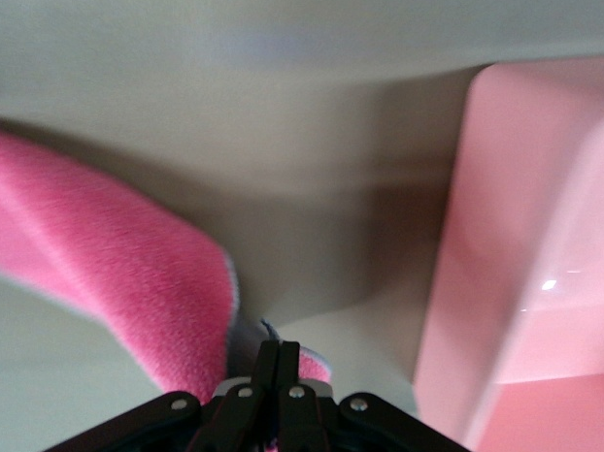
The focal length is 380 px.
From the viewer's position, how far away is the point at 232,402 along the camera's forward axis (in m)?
0.112

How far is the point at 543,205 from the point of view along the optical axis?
0.141 meters

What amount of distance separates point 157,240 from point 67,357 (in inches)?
7.45

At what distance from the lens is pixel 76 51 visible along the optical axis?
181mm

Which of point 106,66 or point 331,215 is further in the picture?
point 331,215

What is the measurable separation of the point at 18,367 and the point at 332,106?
32.0 cm

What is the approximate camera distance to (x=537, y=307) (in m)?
0.306

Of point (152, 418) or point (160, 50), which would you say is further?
point (160, 50)

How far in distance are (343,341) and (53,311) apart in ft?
0.730

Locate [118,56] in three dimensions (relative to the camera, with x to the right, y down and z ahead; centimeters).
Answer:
(-8.9, -8.3, 18.3)

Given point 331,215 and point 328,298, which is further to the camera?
point 328,298

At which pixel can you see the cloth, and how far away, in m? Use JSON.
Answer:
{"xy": [120, 256], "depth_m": 0.179}

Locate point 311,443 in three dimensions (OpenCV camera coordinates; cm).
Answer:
(0.2, 5.1, 8.7)

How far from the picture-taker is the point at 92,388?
1.072ft

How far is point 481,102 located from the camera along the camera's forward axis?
0.190 meters

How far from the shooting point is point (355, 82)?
19.9 centimetres

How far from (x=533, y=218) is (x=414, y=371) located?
0.243 meters

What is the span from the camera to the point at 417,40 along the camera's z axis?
18.9 centimetres
